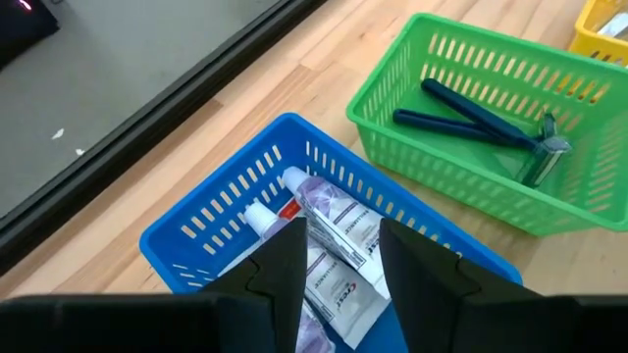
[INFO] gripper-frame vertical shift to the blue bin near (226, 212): down 2.9 cm
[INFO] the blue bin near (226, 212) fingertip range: 10.5 cm
